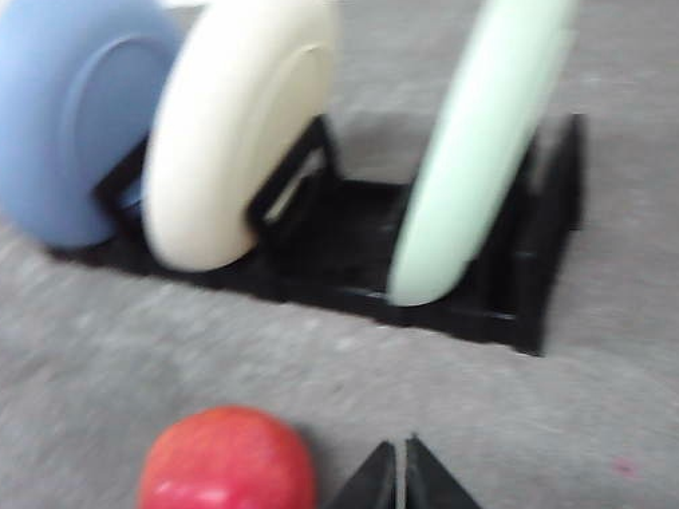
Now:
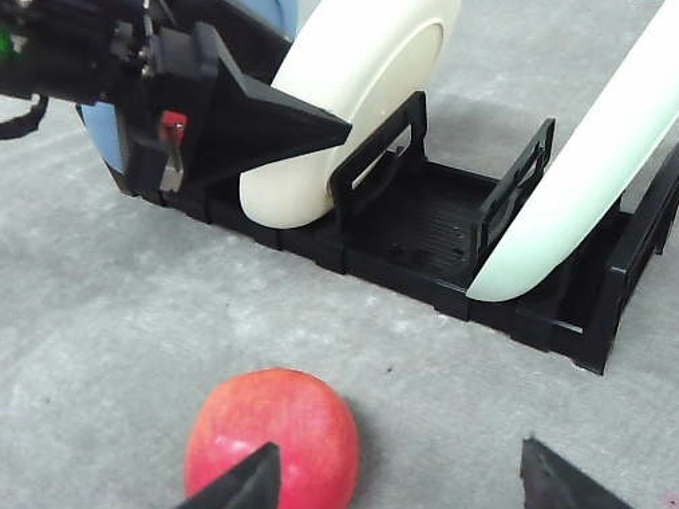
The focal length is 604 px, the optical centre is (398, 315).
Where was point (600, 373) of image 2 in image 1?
[538, 354]
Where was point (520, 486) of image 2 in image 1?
[476, 479]
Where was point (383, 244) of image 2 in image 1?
[316, 266]
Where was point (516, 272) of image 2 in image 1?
[427, 274]
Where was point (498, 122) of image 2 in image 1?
[414, 129]
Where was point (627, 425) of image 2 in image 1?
[569, 400]
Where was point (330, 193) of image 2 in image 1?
[247, 228]
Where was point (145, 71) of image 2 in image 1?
moved
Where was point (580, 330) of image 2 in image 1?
[513, 317]
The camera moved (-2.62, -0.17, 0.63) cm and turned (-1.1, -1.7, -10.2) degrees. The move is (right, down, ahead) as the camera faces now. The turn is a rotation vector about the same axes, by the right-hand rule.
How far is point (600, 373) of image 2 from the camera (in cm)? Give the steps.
Match in image 1: (538, 354)
Lens distortion: small
Corrected for the turn = (538, 354) rotated by (1.1, 1.7, 10.2) degrees = (549, 369)
Shift in x = 549 − 600 = -51 px
Pixels from centre = 549 − 398 = 151 px
Depth = (focal length × move right − pixels from centre × move ahead) / shift = (604 × (-2.62) − 151 × 0.63) / (-51) = (-1582.48 − 95.13) / (-51) = -1677.61 / (-51) = 32.9 cm
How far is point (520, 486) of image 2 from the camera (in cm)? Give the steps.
Match in image 1: (476, 479)
Lens distortion: small
Corrected for the turn = (476, 479) rotated by (1.1, 1.7, 10.2) degrees = (464, 480)
Shift in x = 464 − 520 = -56 px
Pixels from centre = 464 − 398 = 66 px
Depth = (focal length × move right − pixels from centre × move ahead) / shift = (604 × (-2.62) − 66 × 0.63) / (-56) = (-1582.48 − 41.58) / (-56) = -1624.06 / (-56) = 29.0 cm
